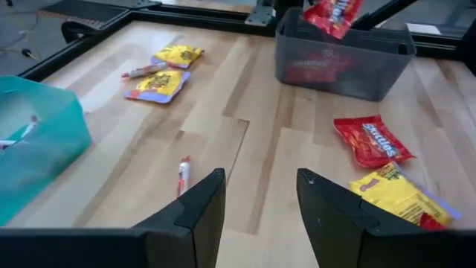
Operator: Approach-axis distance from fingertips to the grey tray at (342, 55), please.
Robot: 26.2 cm
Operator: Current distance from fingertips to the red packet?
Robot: 30.1 cm
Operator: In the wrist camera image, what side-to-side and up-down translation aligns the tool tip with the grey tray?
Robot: 13.4 cm to the right, 4.7 cm up
